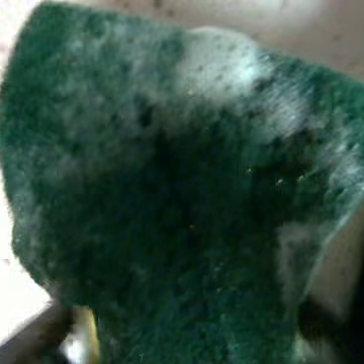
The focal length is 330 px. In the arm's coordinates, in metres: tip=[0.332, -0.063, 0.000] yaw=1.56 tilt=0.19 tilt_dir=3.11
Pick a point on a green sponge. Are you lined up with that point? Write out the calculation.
Green sponge: at (196, 204)
Where the gripper would land: (183, 283)
Error right in the image ~ 0.003 m
Error up in the image ~ 0.032 m
Image right, in the arm's axes = (cos(yaw), sin(yaw)) = (cos(1.56), sin(1.56)) = (0.011, 1.000)
Image up, in the arm's axes = (-sin(yaw), cos(yaw)) = (-1.000, 0.011)
Move = error right * image right + error up * image up = 0.003 * (0.011, 1.000) + 0.032 * (-1.000, 0.011) = (-0.032, 0.003) m
Goal = tip + move = (0.332, -0.063) + (-0.032, 0.003) = (0.300, -0.060) m
Length of the move = sqrt((-0.032)**2 + 0.003**2) = 0.032 m
Lined up (within 0.02 m)? 0.032 >= 0.02, so no
